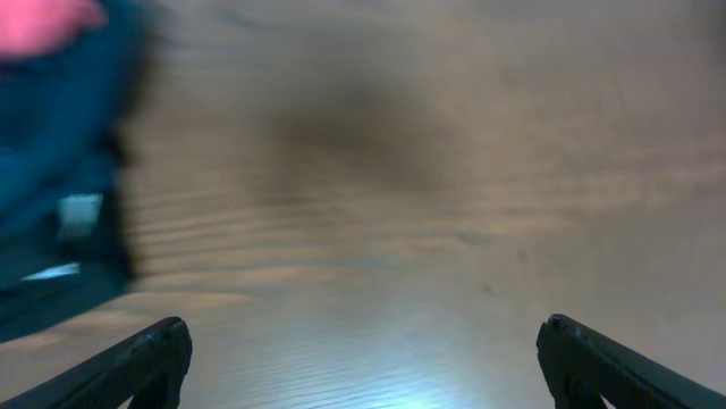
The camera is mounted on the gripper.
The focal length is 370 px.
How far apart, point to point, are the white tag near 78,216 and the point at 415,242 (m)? 0.246 meters
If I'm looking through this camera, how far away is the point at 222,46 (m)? Its depth is about 0.324 meters.
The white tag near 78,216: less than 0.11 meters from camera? no
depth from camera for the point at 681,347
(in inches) Roughly 11.3 inches from the viewpoint.
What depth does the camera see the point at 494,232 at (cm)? Its depth is about 29.9 centimeters.
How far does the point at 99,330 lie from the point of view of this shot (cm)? I'd estimate 27.3 centimeters.
